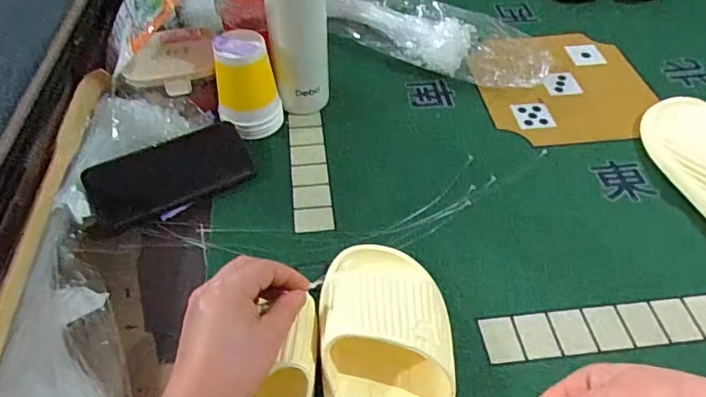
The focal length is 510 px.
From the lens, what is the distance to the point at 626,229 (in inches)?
19.90

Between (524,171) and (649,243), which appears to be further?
(524,171)

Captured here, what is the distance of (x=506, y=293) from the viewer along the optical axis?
0.453 metres

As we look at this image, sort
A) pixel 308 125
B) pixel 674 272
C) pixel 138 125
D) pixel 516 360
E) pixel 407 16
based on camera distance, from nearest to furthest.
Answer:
pixel 516 360
pixel 674 272
pixel 138 125
pixel 308 125
pixel 407 16

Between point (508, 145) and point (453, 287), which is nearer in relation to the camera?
point (453, 287)

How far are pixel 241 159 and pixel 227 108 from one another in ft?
0.203

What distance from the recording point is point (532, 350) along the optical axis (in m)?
0.420

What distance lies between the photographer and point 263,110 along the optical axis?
57.7cm

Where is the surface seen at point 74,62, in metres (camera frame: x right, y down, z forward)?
(-0.309, -0.151, 0.567)

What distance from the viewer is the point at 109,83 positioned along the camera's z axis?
0.576m

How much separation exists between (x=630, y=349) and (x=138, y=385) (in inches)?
15.65

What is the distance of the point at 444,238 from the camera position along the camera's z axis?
0.498 meters

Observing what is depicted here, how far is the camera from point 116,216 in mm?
500

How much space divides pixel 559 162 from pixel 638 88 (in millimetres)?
189

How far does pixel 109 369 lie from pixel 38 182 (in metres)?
0.202

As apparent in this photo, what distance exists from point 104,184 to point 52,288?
0.360 feet

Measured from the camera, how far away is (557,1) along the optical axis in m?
0.794

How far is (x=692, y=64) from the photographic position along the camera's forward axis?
0.675 meters

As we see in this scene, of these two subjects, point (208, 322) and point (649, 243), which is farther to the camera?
point (649, 243)

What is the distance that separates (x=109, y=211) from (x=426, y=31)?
44.3 centimetres

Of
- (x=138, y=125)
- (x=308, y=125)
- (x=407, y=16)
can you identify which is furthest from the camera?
(x=407, y=16)

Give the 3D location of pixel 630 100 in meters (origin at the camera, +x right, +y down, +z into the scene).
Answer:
(0.344, -0.122, 0.632)

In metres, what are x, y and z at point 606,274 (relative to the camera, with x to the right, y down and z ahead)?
(0.233, 0.070, 0.469)
